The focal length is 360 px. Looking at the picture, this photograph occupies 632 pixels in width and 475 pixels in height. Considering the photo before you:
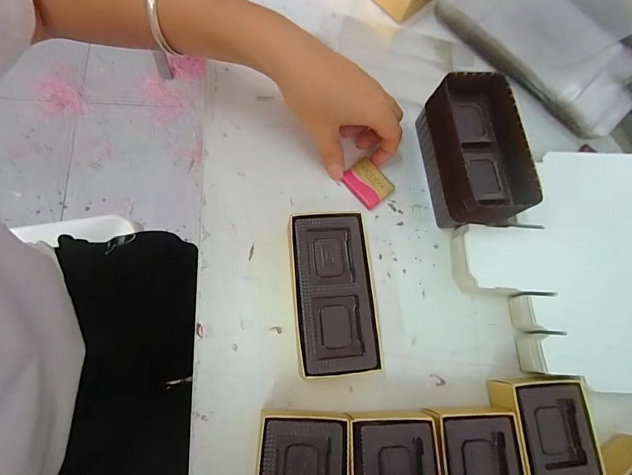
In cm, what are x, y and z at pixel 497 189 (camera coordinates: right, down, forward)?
(14.2, -3.8, 28.9)

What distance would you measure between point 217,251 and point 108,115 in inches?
40.90

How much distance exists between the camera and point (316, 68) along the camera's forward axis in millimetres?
241

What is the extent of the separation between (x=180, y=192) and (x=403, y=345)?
0.940 m

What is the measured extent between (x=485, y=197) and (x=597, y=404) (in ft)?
0.608

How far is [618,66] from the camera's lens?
0.357 metres

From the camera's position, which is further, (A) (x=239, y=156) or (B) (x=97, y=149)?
(B) (x=97, y=149)

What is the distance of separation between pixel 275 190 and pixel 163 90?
102.4 centimetres

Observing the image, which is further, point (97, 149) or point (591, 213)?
point (97, 149)

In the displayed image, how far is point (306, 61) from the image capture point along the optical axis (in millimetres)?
238

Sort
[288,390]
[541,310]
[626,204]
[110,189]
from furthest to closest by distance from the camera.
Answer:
[110,189]
[626,204]
[541,310]
[288,390]

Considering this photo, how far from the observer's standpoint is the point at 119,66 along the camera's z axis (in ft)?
3.610

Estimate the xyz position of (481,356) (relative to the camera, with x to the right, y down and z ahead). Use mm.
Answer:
(132, 95, 295)

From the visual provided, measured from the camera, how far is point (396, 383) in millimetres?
276

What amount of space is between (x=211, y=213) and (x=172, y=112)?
3.208ft

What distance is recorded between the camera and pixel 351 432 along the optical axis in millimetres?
234

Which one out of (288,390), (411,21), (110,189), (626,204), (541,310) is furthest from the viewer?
(110,189)

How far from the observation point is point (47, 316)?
27.9 cm

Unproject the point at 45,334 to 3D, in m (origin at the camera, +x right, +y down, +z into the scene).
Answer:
(-0.215, 0.077, 0.276)

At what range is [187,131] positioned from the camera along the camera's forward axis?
1104 millimetres

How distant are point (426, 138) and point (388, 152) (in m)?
0.046

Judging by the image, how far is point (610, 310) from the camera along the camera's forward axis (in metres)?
0.294
